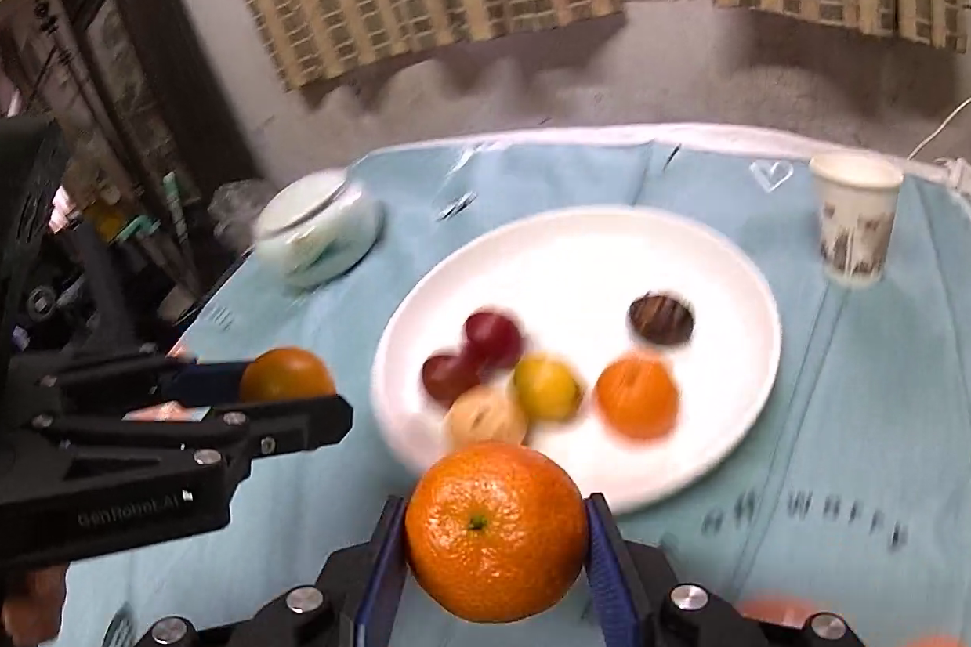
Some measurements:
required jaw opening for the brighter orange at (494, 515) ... 40mm
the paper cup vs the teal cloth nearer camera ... the teal cloth
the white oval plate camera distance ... 353mm
